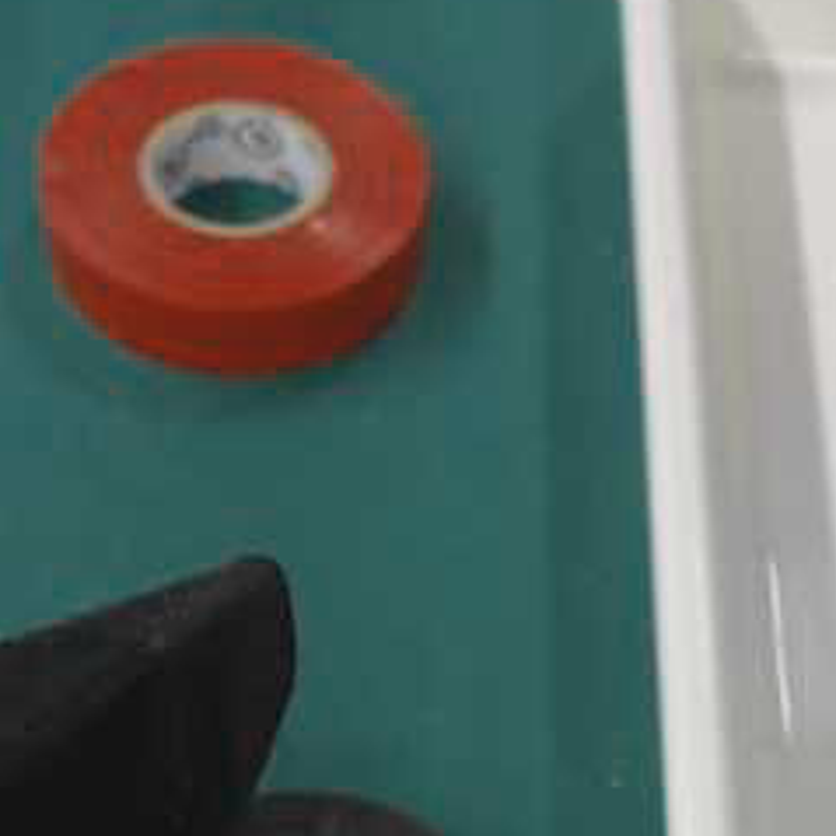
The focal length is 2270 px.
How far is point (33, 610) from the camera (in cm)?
37.9
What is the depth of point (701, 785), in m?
0.333
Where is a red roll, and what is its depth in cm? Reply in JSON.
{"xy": [271, 295], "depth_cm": 40.6}
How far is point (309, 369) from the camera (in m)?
0.420
